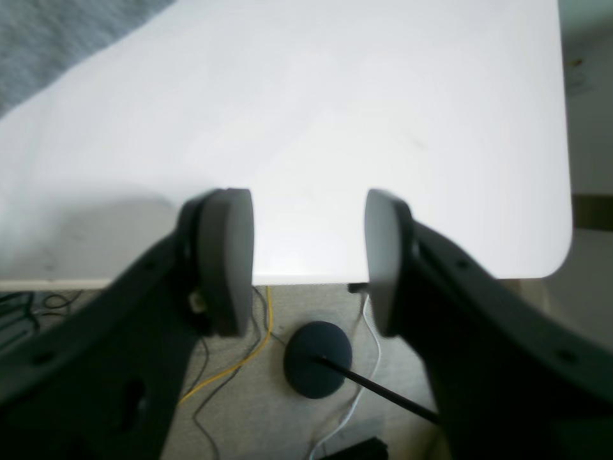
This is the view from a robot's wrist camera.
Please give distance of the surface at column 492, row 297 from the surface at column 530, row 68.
285 millimetres
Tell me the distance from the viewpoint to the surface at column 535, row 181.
265 millimetres
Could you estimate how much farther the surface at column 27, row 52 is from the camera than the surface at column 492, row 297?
60 millimetres
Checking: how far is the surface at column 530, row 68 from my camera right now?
272 millimetres
